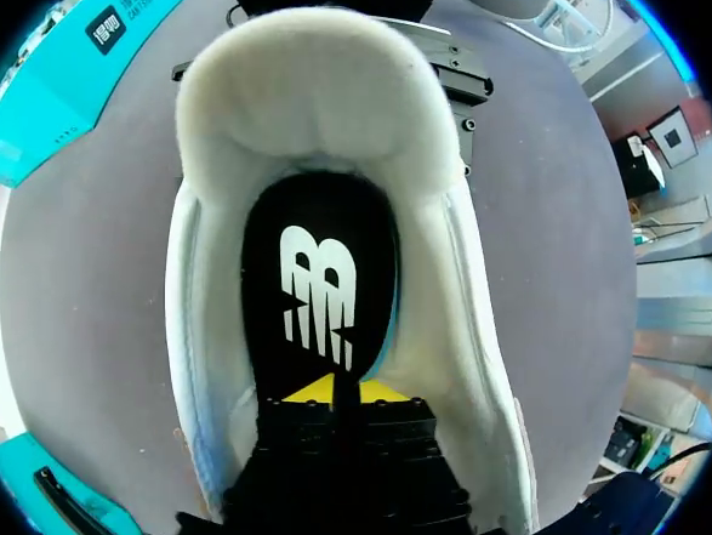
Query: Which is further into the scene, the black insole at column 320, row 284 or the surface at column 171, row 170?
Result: surface at column 171, row 170
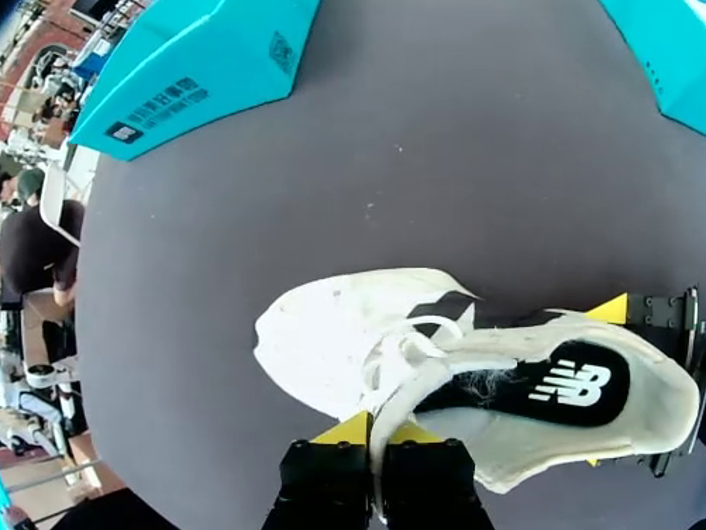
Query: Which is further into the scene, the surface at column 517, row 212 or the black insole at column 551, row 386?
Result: surface at column 517, row 212
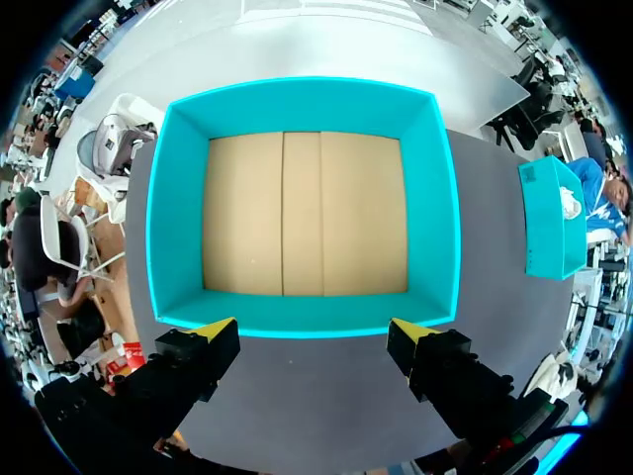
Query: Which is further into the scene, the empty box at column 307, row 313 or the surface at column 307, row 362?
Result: surface at column 307, row 362
